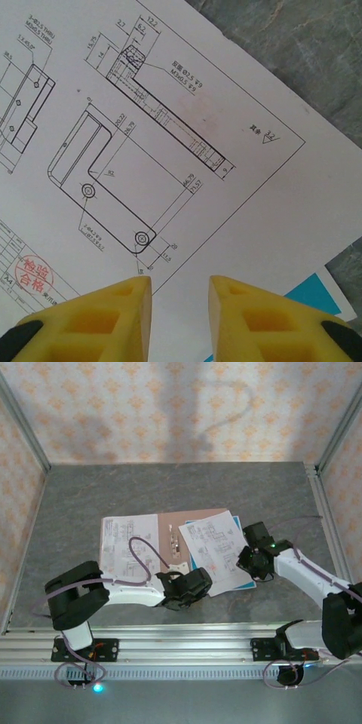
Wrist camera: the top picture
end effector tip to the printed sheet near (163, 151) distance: 6.2 centimeters
